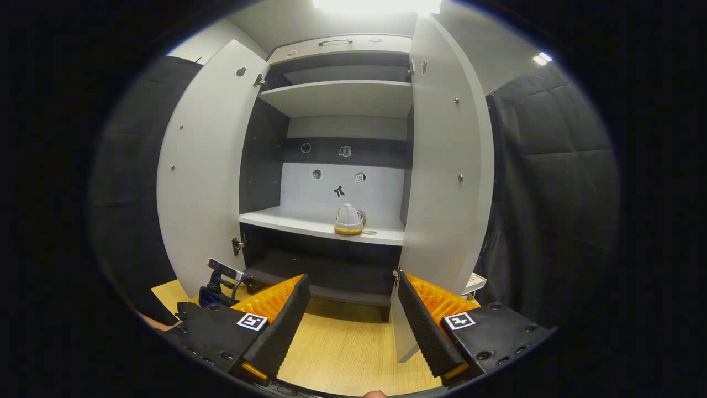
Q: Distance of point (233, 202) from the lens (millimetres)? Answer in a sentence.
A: From where the picture was taken, point (233, 202) is about 398 millimetres away.
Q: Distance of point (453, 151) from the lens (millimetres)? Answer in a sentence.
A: From where the picture was taken, point (453, 151) is about 156 millimetres away.
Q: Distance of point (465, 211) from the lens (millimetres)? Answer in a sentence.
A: From where the picture was taken, point (465, 211) is about 129 millimetres away.
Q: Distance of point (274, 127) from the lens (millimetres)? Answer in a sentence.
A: From where the picture was taken, point (274, 127) is about 534 millimetres away.
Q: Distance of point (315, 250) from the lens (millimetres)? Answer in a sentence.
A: From where the picture was taken, point (315, 250) is about 649 millimetres away.
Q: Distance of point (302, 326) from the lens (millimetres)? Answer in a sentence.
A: From where the picture was taken, point (302, 326) is about 363 millimetres away.
